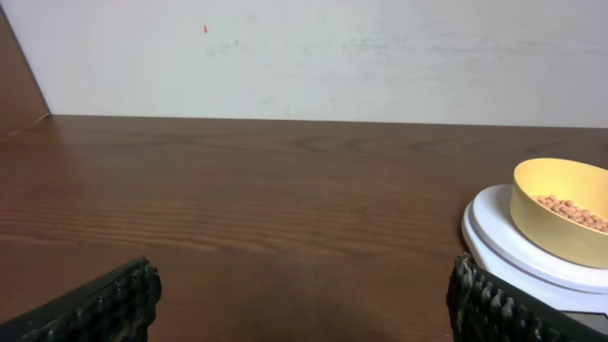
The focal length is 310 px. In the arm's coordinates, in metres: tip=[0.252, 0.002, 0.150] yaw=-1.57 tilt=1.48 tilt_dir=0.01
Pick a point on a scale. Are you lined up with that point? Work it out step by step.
Scale: pixel (566, 284)
Spot straight below the gripper: below the picture
Error right in the picture ≈ 0.219 m
Error up in the picture ≈ 0.108 m
Picture right, in the arm's axes = (cos(yaw), sin(yaw)) = (cos(-1.57), sin(-1.57)) = (0.001, -1.000)
Picture up, in the arm's axes = (-sin(yaw), cos(yaw)) = (1.000, 0.001)
Move = error right × picture right + error up × picture up = 0.219 × (0.001, -1.000) + 0.108 × (1.000, 0.001) = (0.108, -0.219) m
Target = tip + move = (0.252, 0.002) + (0.108, -0.219) = (0.360, -0.217) m
Distance to move = √(0.108² + (-0.219)²) = 0.244 m
Lined up (within 0.02 m)? 0.244 ≥ 0.02, so no
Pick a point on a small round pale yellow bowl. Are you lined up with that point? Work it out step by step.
Small round pale yellow bowl: pixel (571, 180)
Spot straight below the gripper: below the picture
Error right in the picture ≈ 0.273 m
Error up in the picture ≈ 0.204 m
Picture right, in the arm's axes = (cos(yaw), sin(yaw)) = (cos(-1.57), sin(-1.57)) = (0.001, -1.000)
Picture up, in the arm's axes = (-sin(yaw), cos(yaw)) = (1.000, 0.001)
Move = error right × picture right + error up × picture up = 0.273 × (0.001, -1.000) + 0.204 × (1.000, 0.001) = (0.204, -0.273) m
Target = tip + move = (0.252, 0.002) + (0.204, -0.273) = (0.456, -0.271) m
Distance to move = √(0.204² + (-0.273)²) = 0.341 m
Lined up (within 0.02 m)? 0.341 ≥ 0.02, so no
